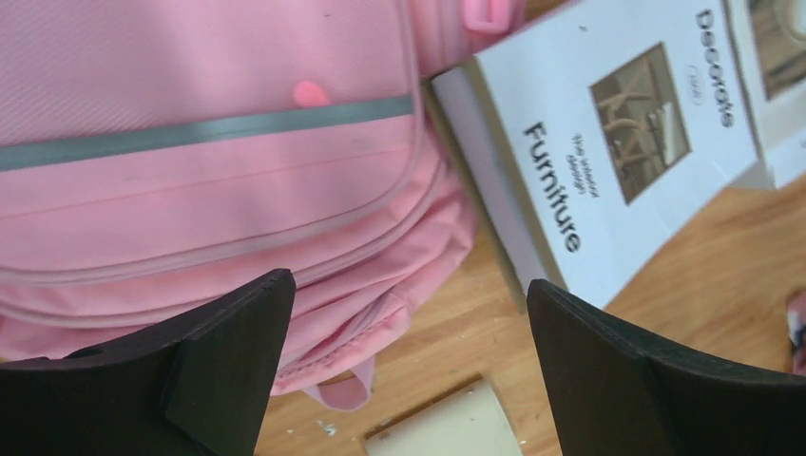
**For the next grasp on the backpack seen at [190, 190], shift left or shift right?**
Left!

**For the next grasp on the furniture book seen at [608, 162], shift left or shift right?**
Right!

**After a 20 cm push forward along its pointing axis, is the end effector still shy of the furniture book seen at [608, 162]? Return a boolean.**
False

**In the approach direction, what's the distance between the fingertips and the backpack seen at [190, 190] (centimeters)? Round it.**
5 cm in the pointing direction.

